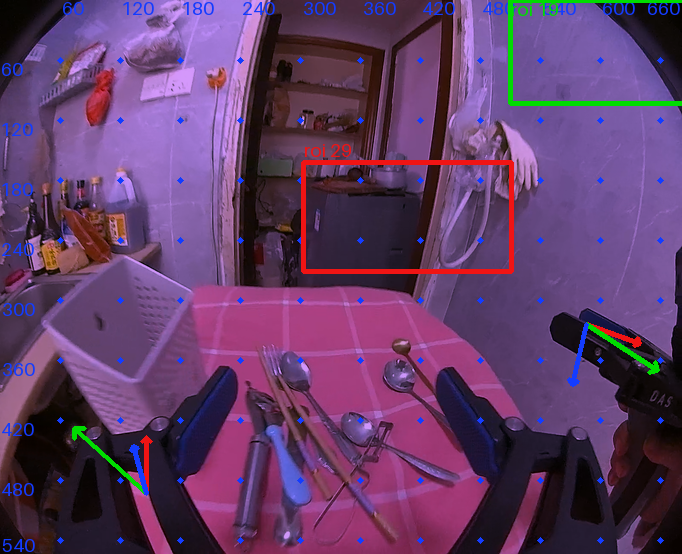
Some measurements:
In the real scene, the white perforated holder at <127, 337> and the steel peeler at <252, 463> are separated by 16.3 cm, point to point.
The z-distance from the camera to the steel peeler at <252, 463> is 18.5 cm.
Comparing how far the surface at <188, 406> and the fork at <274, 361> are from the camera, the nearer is the surface at <188, 406>.
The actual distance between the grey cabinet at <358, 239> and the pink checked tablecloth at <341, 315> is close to 85.7 cm.
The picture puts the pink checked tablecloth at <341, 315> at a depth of 42.4 cm.
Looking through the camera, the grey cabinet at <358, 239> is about 122.1 cm away.
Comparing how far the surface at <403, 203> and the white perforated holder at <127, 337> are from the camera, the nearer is the white perforated holder at <127, 337>.
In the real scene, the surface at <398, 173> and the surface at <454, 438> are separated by 129.8 cm, point to point.
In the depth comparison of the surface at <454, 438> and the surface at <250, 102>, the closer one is the surface at <454, 438>.
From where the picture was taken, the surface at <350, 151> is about 190.4 cm away.
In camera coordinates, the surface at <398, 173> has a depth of 124.0 cm.
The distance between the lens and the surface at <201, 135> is 56.1 cm.
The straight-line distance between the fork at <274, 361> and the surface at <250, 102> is 78.2 cm.
